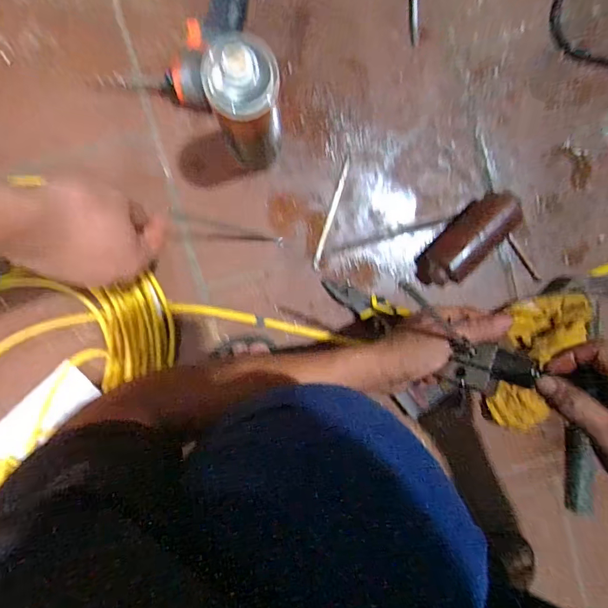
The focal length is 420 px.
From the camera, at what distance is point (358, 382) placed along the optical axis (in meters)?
0.395

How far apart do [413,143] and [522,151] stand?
144 mm

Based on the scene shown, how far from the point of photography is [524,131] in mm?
538

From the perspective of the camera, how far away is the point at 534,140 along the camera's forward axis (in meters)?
0.540

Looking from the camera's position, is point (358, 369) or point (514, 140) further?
point (514, 140)

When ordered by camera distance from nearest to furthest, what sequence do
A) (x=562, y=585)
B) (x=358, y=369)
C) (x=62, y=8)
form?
(x=358, y=369) < (x=62, y=8) < (x=562, y=585)

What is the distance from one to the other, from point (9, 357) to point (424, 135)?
24.30 inches

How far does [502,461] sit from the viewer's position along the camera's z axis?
0.664 m

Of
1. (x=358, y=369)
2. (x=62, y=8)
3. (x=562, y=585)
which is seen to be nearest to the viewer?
(x=358, y=369)

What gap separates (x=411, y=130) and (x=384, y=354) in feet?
1.060

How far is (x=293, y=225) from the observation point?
21.34 inches

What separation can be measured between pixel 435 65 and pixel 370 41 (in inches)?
3.49

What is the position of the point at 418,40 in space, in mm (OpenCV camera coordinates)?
(146, -335, 529)

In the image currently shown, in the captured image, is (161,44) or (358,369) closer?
(358,369)

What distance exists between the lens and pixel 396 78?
1.752ft

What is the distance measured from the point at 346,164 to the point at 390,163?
2.33 inches

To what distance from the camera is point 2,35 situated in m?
0.506

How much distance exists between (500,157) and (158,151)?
0.444m

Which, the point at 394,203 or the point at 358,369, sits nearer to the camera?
the point at 358,369

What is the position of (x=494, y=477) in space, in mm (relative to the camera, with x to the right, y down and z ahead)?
(257, 235, 563)

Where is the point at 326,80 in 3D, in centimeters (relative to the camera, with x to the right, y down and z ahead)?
(2.8, -28.3, 52.7)

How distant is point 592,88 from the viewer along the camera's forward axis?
0.546 metres

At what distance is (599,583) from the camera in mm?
586
